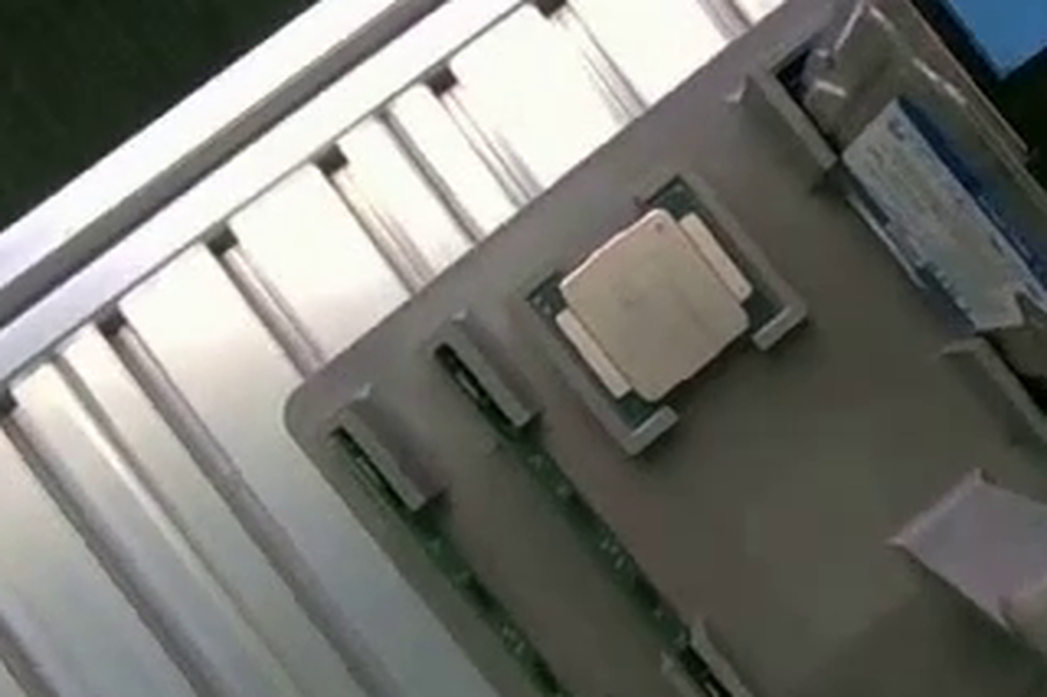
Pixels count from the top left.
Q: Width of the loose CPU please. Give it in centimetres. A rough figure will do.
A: 5 cm
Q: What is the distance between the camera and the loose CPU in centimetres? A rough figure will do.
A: 36 cm
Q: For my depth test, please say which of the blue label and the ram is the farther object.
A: The ram
